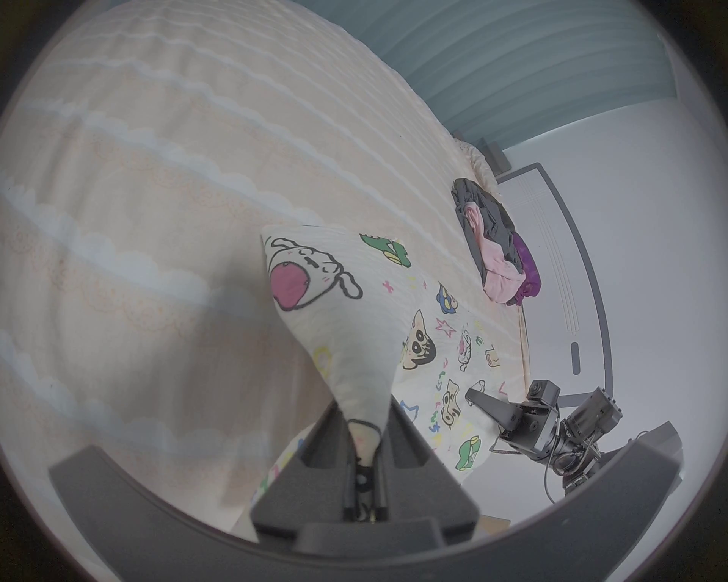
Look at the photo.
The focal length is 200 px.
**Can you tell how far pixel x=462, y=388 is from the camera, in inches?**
6.9 in.

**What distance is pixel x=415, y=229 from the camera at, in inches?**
Maybe 9.8 in.

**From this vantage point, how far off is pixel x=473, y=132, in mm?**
Roughly 1144 mm.

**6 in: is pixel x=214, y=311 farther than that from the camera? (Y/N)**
N.

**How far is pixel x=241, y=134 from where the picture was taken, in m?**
It's roughly 0.111 m from the lens.

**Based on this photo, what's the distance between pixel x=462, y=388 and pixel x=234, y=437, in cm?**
They're about 19.8 cm apart.

